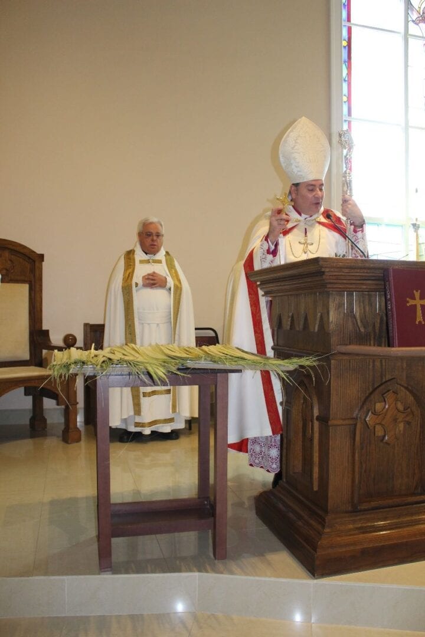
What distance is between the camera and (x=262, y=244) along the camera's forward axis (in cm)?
265

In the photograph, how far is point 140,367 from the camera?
73.8 inches

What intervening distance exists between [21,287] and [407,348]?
3.81 meters

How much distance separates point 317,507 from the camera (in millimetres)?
2059

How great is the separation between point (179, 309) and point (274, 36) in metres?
3.35

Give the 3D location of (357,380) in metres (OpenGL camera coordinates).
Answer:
(0.54, -0.23, -1.98)

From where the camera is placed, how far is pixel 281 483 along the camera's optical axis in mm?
2414

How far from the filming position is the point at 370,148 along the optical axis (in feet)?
20.2

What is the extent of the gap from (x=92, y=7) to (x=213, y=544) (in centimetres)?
508

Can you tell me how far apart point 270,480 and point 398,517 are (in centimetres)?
119

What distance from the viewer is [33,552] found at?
2.15 m

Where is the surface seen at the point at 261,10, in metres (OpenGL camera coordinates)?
(0.52, 3.32, -5.68)

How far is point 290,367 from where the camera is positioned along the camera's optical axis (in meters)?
1.93

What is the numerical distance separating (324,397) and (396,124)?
5289 millimetres

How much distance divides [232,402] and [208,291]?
3056 millimetres

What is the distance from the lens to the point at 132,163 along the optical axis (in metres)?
5.23

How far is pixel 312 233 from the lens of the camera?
9.38 ft

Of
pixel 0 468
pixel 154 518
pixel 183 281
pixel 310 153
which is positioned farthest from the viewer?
pixel 183 281

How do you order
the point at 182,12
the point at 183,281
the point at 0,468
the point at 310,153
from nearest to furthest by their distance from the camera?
1. the point at 310,153
2. the point at 0,468
3. the point at 183,281
4. the point at 182,12

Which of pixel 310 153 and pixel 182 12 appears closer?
pixel 310 153

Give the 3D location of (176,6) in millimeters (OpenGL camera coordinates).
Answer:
(-369, 3176, -5359)

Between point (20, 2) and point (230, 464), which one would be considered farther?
point (20, 2)

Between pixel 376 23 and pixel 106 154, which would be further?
pixel 376 23
